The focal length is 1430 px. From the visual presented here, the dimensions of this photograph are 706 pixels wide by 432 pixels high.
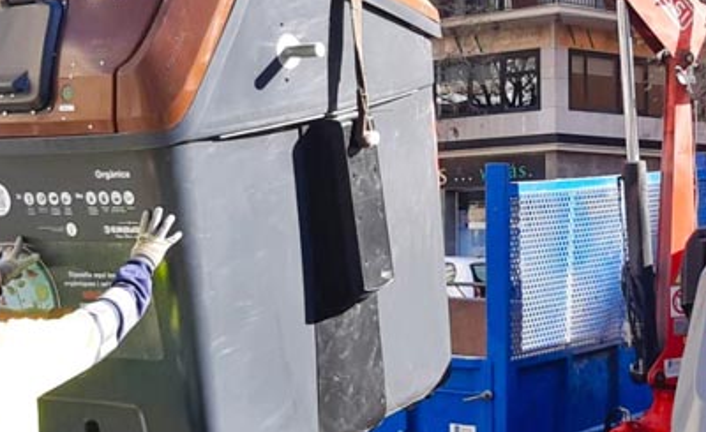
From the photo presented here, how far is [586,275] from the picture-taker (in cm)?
596

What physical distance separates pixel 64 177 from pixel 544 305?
250 centimetres

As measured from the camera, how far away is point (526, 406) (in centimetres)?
557

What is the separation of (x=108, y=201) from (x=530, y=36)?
29.0 metres

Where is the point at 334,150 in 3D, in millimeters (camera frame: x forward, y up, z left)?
(3966, 181, 51)

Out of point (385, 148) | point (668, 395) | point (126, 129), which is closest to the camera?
point (126, 129)

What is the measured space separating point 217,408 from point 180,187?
58cm

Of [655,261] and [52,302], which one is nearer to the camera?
[52,302]

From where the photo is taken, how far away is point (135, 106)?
3549mm

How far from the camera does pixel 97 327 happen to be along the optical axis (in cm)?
351

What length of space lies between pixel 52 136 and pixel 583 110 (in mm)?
29100

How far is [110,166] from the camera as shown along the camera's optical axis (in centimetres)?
366

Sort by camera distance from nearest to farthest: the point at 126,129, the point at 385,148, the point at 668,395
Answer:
the point at 126,129 < the point at 385,148 < the point at 668,395

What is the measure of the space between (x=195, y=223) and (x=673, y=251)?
2.91m

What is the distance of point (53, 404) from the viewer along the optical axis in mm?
4036

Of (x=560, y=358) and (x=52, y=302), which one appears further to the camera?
(x=560, y=358)

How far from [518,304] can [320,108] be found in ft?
6.05

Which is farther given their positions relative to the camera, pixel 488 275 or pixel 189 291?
pixel 488 275

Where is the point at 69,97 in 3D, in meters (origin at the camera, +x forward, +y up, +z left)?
(3.64, 0.30, 0.71)

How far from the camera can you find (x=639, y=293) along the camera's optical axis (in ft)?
19.0

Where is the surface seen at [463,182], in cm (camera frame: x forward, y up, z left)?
(3183, 75, -247)

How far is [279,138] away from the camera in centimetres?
385

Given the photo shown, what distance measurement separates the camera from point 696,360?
3331 mm
